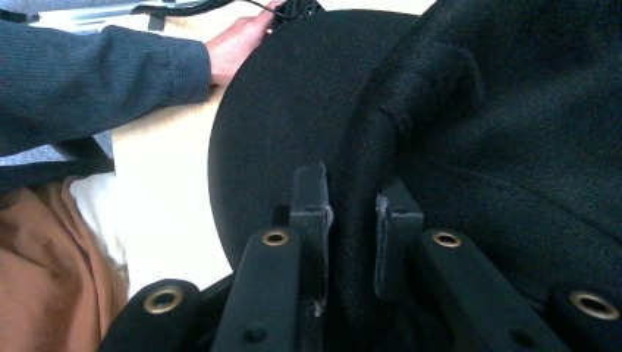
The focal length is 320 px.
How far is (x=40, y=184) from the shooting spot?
0.424 meters

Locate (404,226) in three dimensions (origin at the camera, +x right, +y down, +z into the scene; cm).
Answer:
(2.3, 1.2, 7.8)

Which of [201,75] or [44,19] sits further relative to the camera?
[44,19]

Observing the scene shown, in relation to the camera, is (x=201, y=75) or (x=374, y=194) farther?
(x=201, y=75)

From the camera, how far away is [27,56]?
291mm

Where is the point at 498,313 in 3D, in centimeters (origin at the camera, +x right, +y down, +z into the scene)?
(3.1, 2.3, 5.3)

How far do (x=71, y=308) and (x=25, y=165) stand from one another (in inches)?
8.39

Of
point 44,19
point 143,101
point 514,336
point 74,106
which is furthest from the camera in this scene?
point 44,19

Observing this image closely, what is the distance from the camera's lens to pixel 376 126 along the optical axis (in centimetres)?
9.7

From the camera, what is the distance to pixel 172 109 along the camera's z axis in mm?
418

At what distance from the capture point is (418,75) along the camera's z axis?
10.6cm

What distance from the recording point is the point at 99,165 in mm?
464

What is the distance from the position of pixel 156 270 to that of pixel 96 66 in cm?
22.6

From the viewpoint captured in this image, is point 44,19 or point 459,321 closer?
point 459,321

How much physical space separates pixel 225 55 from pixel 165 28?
13.2 centimetres

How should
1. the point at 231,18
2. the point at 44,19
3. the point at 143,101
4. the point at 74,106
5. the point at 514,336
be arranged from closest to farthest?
the point at 514,336 → the point at 74,106 → the point at 143,101 → the point at 231,18 → the point at 44,19

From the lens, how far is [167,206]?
38.2 centimetres

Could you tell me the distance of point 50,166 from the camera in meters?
0.448

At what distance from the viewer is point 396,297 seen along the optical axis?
85 mm

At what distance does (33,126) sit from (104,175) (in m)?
0.103

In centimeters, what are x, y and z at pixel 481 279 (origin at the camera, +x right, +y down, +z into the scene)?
(3.3, 2.0, 6.0)

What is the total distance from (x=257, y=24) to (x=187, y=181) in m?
0.213

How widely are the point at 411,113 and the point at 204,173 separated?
0.336 metres
